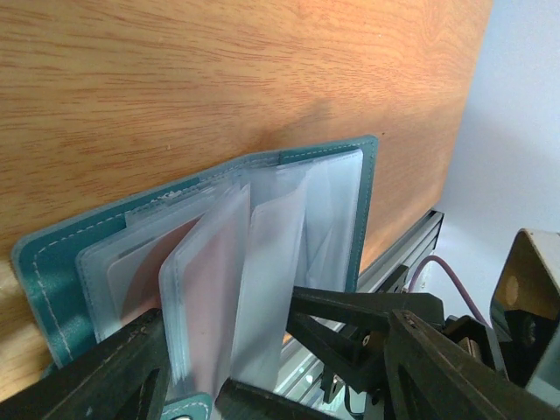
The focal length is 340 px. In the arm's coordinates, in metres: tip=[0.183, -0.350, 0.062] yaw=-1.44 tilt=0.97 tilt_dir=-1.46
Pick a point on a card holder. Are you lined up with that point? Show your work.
Card holder: at (44, 255)
Going straight down, the gripper lands at: (217, 295)
Offset right in the image ≈ -0.033 m
Offset up in the image ≈ 0.023 m
Image right, in the arm's axes = (cos(yaw), sin(yaw)) = (cos(-1.44), sin(-1.44)) = (0.130, -0.991)
Image up, in the arm's axes = (-sin(yaw), cos(yaw)) = (0.991, 0.130)
Move = offset right × image right + offset up × image up = -0.033 × (0.130, -0.991) + 0.023 × (0.991, 0.130) = (0.019, 0.036) m
Goal = tip + move = (0.183, -0.350) + (0.019, 0.036) = (0.202, -0.314) m
Distance to move = √(0.019² + 0.036²) = 0.041 m
Lined up (within 0.02 m)? 0.041 ≥ 0.02, so no
